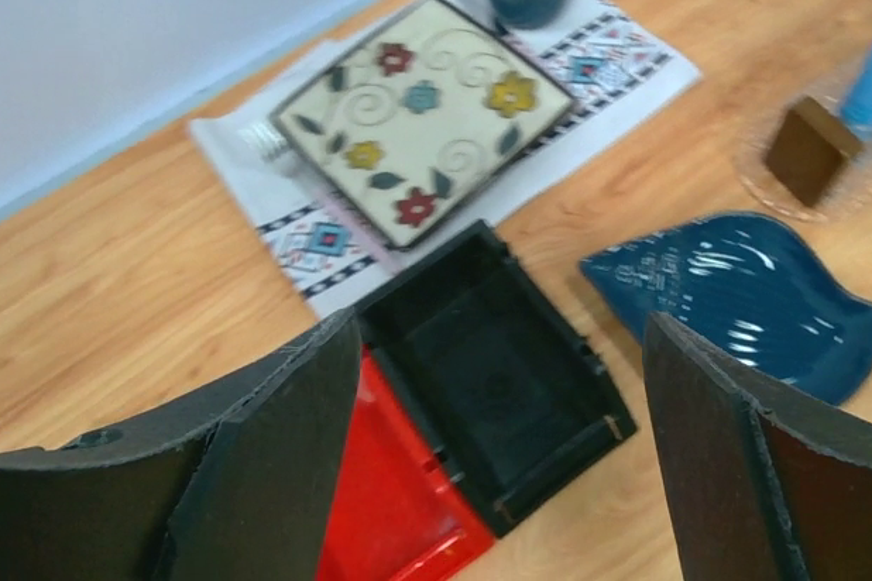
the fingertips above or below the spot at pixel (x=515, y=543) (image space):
above
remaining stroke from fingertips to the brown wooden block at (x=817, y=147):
25.9 cm
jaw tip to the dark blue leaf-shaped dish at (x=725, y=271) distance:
35.1 cm
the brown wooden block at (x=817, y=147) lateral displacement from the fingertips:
right by 23.0 cm
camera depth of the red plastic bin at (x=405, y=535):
42.8 cm
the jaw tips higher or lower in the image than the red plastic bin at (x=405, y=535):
higher
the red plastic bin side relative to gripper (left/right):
left
